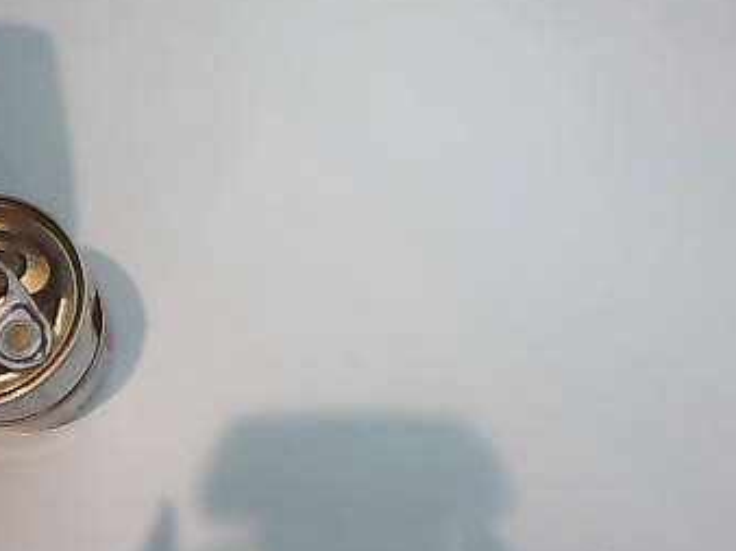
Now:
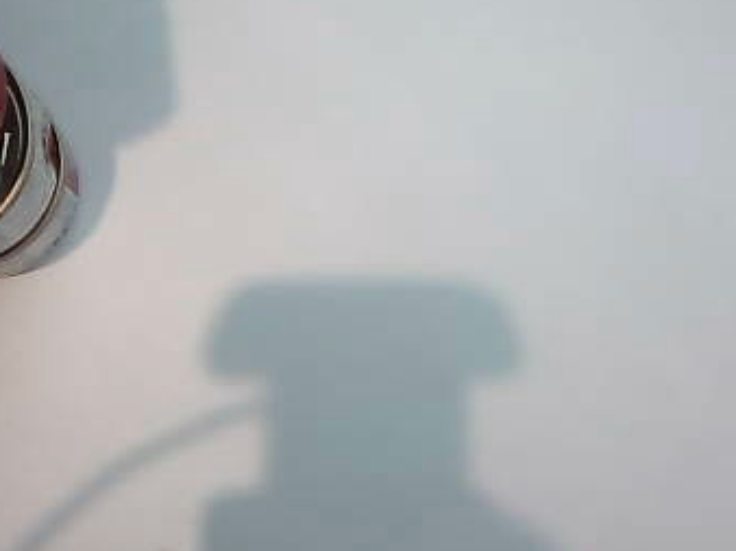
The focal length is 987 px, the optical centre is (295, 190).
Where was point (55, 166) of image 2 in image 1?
[97, 330]
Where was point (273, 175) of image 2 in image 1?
[295, 333]
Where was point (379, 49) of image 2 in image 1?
[397, 217]
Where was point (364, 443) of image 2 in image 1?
out of view
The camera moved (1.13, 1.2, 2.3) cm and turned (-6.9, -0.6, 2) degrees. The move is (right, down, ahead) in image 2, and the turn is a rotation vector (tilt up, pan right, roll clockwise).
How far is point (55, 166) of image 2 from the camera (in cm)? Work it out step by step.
Match in image 1: (97, 330)
Lens distortion: small
Corrected for the turn = (97, 330) rotated by (6.9, 0.6, -2) degrees = (113, 217)
Parallax in x = 113 − 55 = 58 px
Pixels from centre = 113 − 295 = -182 px
Depth = (focal length × move right − pixels from centre × move ahead) ÷ parallax = (987 × 1.13 − (-182) × 2.3) ÷ 58 = (1115.31 − (-418.6)) ÷ 58 = 1533.91 ÷ 58 = 26.4 cm
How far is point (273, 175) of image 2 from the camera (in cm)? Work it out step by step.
Match in image 1: (295, 333)
Lens distortion: small
Corrected for the turn = (295, 333) rotated by (6.9, 0.6, -2) degrees = (308, 213)
Parallax in y = 213 − 175 = 38 px
Pixels from centre = 213 − 190 = 23 px
Depth = (focal length × move down − pixels from centre × move ahead) ÷ parallax = (987 × 1.2 − 23 × 2.3) ÷ 38 = (1184.4 − 52.9) ÷ 38 = 1131.5 ÷ 38 = 29.8 cm
